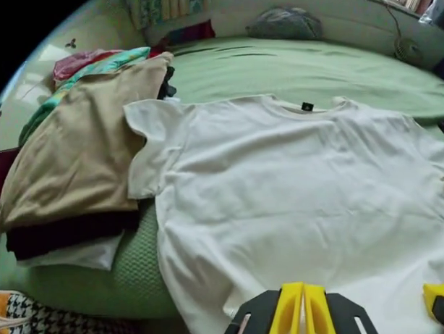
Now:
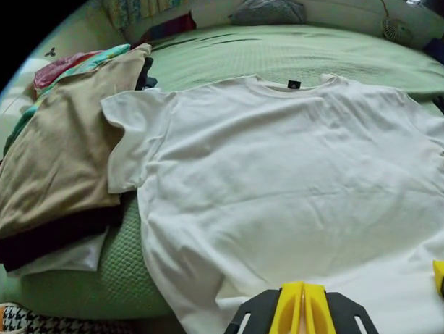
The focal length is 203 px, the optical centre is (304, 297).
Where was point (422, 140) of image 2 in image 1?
[424, 166]
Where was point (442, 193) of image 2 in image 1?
[439, 218]
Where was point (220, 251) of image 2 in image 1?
[231, 262]
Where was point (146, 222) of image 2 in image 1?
[163, 230]
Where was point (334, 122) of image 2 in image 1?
[342, 146]
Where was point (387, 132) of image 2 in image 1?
[392, 158]
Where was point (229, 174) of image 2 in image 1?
[243, 191]
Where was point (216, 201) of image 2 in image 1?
[230, 215]
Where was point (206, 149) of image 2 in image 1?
[223, 165]
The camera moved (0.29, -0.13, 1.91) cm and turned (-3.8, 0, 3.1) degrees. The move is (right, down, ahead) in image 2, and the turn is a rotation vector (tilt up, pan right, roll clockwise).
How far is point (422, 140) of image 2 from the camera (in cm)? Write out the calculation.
Match in image 1: (424, 166)
Lens distortion: too large to triangulate
Estimated depth ≈ 25.2 cm
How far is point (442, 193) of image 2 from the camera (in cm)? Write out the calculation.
Match in image 1: (439, 218)
Lens distortion: too large to triangulate
Estimated depth ≈ 23.5 cm
